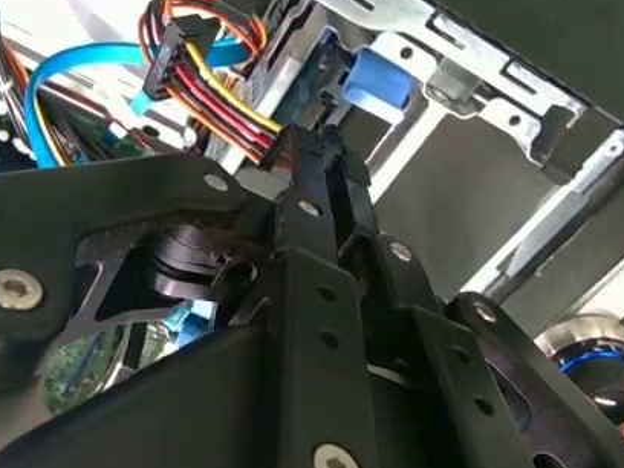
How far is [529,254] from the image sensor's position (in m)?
0.175

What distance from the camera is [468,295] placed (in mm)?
128

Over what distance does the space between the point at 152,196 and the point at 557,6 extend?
95 millimetres

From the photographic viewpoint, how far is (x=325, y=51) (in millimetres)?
164

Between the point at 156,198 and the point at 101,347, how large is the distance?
0.979 ft

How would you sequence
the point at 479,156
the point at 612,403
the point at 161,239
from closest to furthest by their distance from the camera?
1. the point at 161,239
2. the point at 479,156
3. the point at 612,403

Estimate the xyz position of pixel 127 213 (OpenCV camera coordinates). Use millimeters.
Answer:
(-28, -3, 90)

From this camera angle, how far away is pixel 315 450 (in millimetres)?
66

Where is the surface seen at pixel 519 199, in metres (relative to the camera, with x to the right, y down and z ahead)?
(0.063, -0.011, 0.190)

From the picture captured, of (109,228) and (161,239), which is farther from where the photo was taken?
(161,239)

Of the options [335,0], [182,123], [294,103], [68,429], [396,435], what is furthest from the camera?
[182,123]

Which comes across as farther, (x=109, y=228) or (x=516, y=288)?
(x=516, y=288)

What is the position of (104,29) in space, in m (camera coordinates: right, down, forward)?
(-0.104, -0.103, 0.295)

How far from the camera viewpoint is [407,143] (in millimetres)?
169

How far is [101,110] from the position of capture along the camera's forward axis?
0.261 meters

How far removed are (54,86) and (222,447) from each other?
0.237 meters

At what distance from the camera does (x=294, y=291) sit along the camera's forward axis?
0.289 feet

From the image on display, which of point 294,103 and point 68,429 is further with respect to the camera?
point 294,103

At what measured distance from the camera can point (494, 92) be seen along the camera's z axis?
0.520 ft

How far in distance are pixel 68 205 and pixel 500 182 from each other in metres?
0.166

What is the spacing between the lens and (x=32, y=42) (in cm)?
29.6

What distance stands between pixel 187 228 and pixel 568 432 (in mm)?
71

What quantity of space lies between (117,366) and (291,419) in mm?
280
